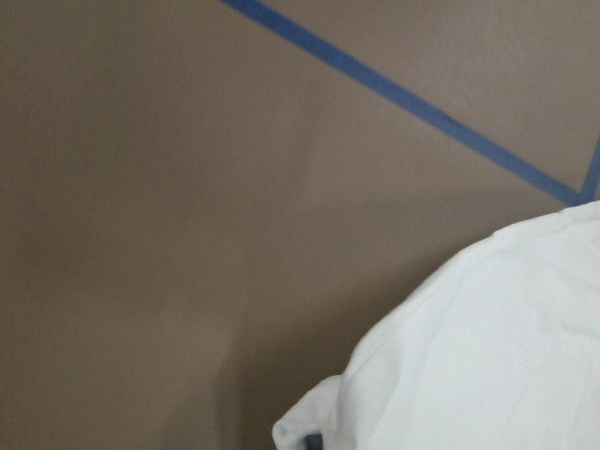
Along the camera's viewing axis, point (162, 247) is 20.3 cm out.
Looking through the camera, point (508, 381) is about 22.2 cm away.
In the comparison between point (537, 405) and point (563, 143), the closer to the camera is point (537, 405).
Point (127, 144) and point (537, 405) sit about 24.4 cm from each other.
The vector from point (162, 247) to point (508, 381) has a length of 18.4 cm.
